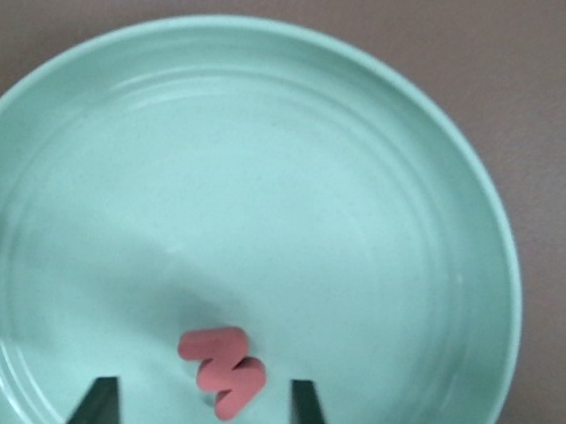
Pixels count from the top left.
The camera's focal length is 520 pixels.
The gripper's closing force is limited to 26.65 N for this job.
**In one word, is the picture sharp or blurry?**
Blurry

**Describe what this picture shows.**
A small red zigzag-shaped object lies on a round mint-green plate on a brown surface, with two dark gripper tips showing at the bottom edge.

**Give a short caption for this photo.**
Red zigzag piece on a mint-green plate

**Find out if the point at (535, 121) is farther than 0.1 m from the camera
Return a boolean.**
True

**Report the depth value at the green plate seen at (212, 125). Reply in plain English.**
Depth: 0.174 m.

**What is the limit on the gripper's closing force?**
The closing force is limited to 26.65 N.

